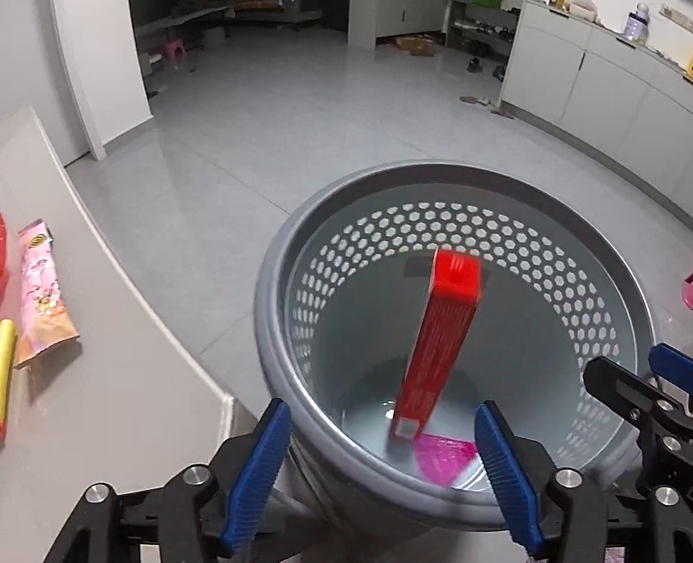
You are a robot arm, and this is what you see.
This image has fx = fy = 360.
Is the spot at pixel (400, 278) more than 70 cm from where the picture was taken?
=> no
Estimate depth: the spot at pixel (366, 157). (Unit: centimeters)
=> Looks like 161.2 cm.
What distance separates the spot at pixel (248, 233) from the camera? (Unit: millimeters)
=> It's 1292 mm away.
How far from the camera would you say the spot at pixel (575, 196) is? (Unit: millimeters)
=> About 1501 mm from the camera.
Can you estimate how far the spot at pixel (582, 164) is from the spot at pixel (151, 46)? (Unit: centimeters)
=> I'd say 454.7 cm.
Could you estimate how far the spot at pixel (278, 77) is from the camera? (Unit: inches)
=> The camera is 94.3 in from the spot at pixel (278, 77).
